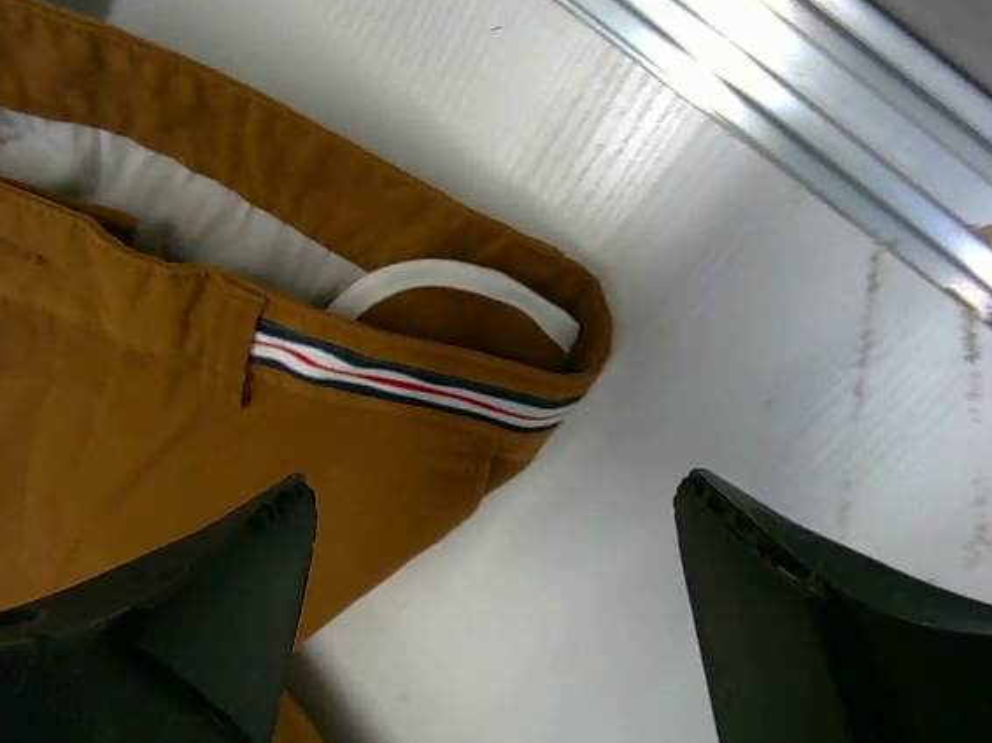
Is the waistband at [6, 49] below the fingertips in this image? no
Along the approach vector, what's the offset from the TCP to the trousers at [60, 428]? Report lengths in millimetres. 88 millimeters
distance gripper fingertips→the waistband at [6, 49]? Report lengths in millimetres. 216 millimeters
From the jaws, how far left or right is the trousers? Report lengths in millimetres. 174 millimeters to the left
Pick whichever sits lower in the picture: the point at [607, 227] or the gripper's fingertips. the gripper's fingertips
